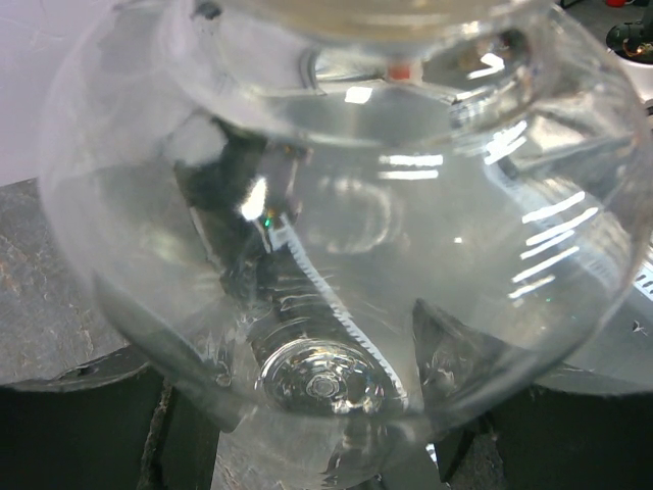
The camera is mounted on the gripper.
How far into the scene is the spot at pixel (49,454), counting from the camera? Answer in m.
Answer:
Estimated at 0.052 metres.
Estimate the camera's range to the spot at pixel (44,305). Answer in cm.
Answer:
Roughly 51.6 centimetres from the viewpoint.
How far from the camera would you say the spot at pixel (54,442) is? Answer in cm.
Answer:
The spot at pixel (54,442) sits about 5.3 centimetres away.
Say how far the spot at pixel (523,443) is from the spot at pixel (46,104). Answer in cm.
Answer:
82.0 centimetres
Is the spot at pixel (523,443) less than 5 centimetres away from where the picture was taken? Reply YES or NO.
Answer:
NO
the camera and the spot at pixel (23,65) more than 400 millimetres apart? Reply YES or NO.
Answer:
YES
